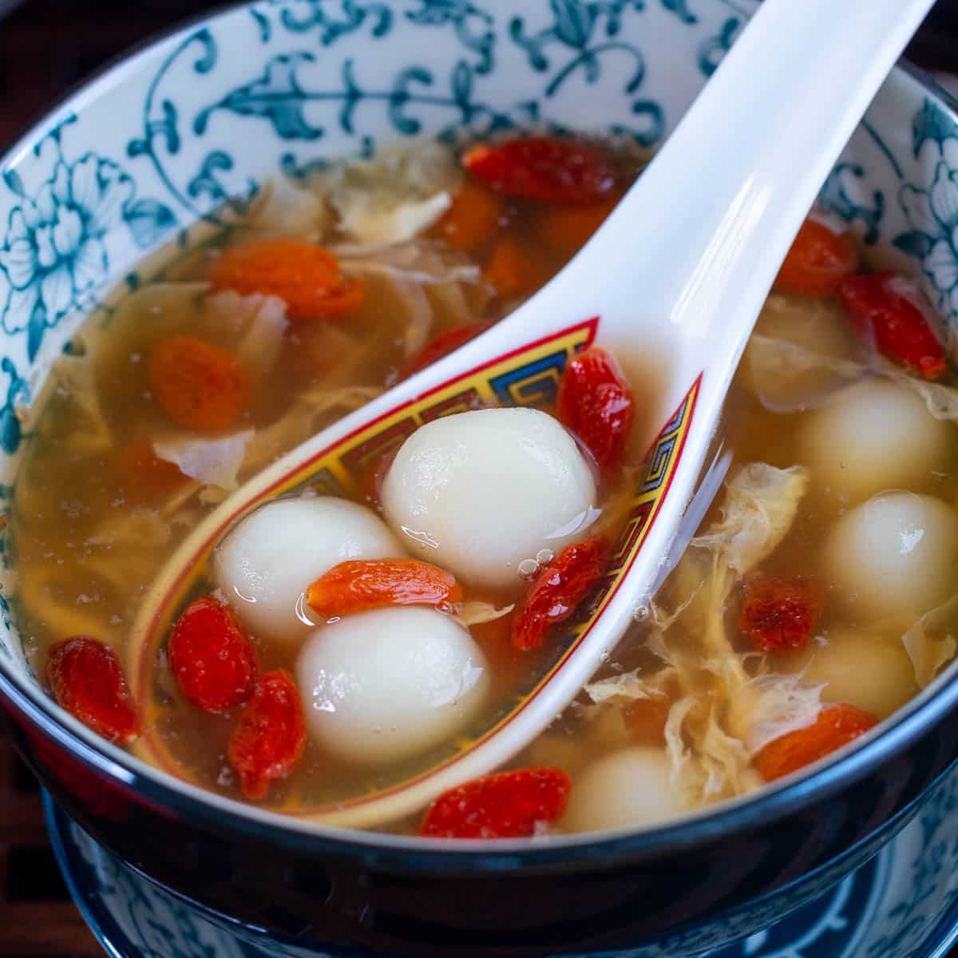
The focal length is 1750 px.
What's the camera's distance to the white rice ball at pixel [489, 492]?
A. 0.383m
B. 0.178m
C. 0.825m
B
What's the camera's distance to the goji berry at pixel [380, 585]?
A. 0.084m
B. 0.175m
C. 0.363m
B
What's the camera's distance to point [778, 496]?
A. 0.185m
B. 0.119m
A
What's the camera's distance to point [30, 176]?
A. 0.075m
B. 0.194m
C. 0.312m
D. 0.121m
B
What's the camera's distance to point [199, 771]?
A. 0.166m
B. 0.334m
A
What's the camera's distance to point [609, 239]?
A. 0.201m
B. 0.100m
A
